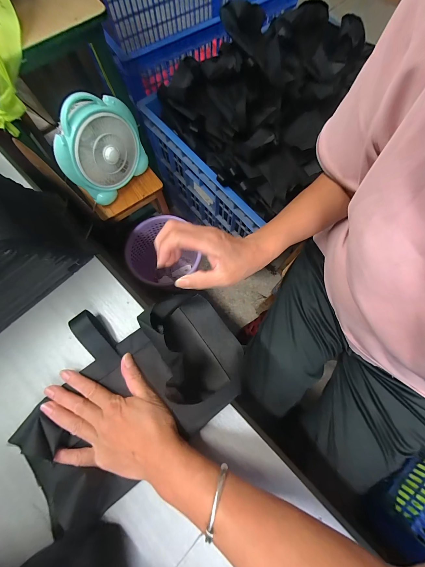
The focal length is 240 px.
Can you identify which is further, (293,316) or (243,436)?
(293,316)

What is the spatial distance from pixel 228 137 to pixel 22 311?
69.1 cm

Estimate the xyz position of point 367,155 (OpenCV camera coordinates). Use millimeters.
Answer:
(158, -131, 243)

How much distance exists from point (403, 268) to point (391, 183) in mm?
87

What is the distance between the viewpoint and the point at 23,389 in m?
0.315

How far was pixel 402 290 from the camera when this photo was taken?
24.8cm

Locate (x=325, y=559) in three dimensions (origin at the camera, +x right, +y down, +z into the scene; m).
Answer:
(0.086, 0.209, 0.180)

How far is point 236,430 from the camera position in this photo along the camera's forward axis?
0.308 metres

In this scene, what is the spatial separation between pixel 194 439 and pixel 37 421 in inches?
7.43

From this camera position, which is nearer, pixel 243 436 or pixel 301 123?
pixel 243 436

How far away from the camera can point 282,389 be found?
0.406m

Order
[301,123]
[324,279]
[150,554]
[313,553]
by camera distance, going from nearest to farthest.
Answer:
[313,553], [150,554], [324,279], [301,123]

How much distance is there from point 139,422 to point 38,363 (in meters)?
0.172

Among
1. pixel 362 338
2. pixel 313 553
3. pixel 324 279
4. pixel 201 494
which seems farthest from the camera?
pixel 324 279

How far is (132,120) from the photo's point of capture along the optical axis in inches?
25.66

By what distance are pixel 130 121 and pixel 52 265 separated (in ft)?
1.721

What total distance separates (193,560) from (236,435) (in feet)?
0.441

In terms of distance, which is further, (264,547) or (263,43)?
(263,43)

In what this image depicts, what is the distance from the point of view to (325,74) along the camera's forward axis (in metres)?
0.764

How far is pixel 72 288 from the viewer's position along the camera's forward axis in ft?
1.168

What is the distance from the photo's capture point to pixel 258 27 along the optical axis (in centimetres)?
70.4

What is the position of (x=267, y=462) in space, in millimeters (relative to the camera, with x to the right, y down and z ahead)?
(69, 224, 296)

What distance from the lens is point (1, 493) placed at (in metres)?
0.285
